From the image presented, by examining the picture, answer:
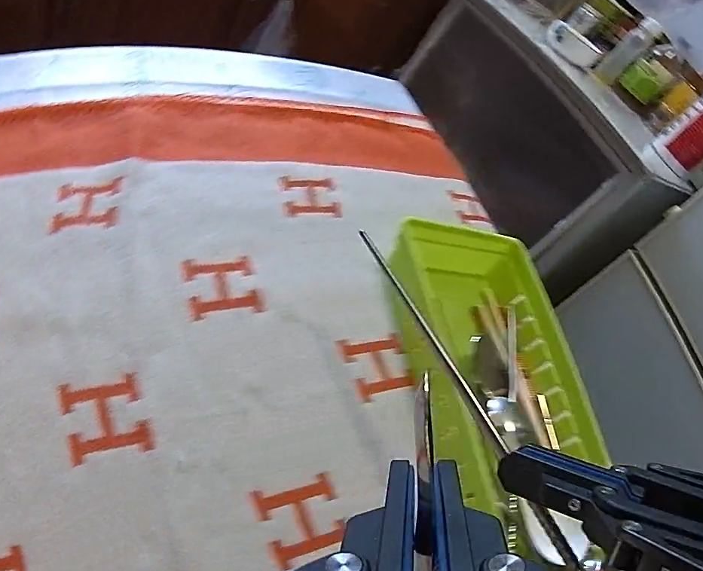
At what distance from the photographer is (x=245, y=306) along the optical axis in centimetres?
28.1

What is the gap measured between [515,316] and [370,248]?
0.128 meters

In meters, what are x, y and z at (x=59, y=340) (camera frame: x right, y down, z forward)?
(-0.164, 0.023, 0.220)

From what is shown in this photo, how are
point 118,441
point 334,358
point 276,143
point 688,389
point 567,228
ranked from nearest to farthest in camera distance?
point 118,441 < point 334,358 < point 276,143 < point 688,389 < point 567,228

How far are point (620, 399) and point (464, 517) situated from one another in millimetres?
687

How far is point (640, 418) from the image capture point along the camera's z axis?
0.597 metres

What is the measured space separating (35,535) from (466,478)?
0.763 ft

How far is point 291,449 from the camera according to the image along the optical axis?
23.9 centimetres

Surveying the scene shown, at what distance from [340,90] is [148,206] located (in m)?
0.284

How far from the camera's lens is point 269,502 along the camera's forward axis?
216 millimetres

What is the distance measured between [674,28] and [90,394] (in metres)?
1.048

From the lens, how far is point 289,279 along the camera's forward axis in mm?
306

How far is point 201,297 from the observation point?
0.892 ft

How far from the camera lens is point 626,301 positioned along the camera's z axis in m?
0.625

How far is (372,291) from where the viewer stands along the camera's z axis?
0.329m

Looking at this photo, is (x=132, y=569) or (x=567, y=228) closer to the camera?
(x=132, y=569)

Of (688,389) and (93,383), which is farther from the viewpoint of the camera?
(688,389)

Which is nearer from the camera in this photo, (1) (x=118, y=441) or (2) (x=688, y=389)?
(1) (x=118, y=441)

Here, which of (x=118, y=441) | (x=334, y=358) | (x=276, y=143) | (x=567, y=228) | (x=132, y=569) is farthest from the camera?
(x=567, y=228)

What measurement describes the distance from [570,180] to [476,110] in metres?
0.256

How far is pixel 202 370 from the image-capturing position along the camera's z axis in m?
0.245

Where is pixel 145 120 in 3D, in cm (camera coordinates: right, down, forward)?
(-17.1, -14.0, 34.0)

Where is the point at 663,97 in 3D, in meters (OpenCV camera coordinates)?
(0.584, -0.400, 0.706)
